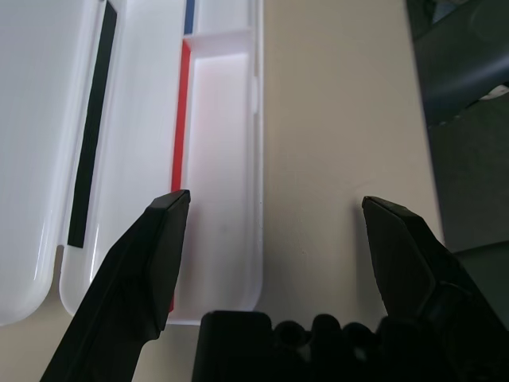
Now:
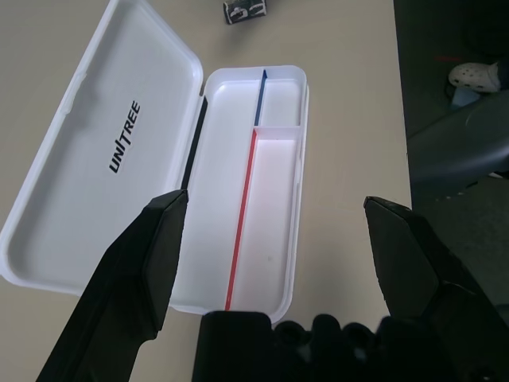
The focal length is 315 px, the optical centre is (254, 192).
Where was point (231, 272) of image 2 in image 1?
hidden
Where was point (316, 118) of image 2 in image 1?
[276, 13]
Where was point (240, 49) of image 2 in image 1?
out of view
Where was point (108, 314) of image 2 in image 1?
on the gripper
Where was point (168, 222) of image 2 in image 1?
on the gripper
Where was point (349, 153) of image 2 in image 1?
[329, 60]
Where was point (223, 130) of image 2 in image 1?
[142, 47]
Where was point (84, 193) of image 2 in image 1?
out of view
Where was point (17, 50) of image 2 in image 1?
out of view
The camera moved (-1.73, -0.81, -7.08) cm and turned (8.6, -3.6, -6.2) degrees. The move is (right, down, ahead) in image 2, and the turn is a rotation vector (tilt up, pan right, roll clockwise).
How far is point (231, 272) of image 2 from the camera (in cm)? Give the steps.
In image 1: hidden, so can't triangulate
Estimated depth ≈ 20.4 cm
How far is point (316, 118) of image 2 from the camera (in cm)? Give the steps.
In image 1: (276, 13)
Lens distortion: small
Corrected for the turn = (276, 13) rotated by (-8.6, 3.6, 6.2) degrees = (309, 74)
Disparity in y = 74 - 118 = -44 px
Pixels from centre = 74 - 192 = -118 px
Depth = (focal length × move down - pixels from centre × move ahead) / disparity = (315 × (-0.81) - (-118) × (-7.08)) / (-44) = (-255.15 - 835.44) / (-44) = -1090.59 / (-44) = 24.8 cm
